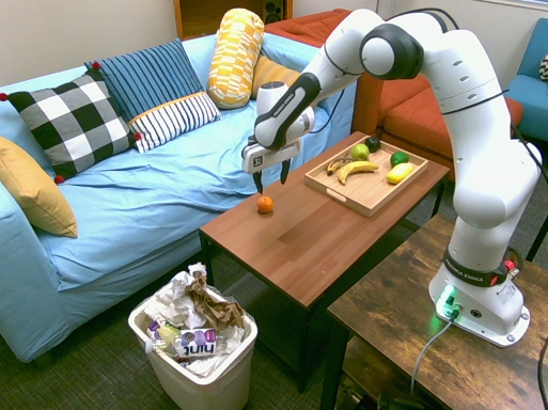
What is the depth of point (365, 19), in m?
0.86
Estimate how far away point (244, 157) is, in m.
1.22
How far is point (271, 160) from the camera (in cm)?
127.5
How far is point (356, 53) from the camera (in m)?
0.88
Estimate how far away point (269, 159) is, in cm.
126.8
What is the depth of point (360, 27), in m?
0.85
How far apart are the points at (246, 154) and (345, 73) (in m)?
0.41
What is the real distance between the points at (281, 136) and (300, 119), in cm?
8.8
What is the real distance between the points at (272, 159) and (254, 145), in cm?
8.1
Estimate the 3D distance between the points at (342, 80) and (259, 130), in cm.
25.3
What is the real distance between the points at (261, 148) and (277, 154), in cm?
6.8
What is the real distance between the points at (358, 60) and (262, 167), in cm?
47.9
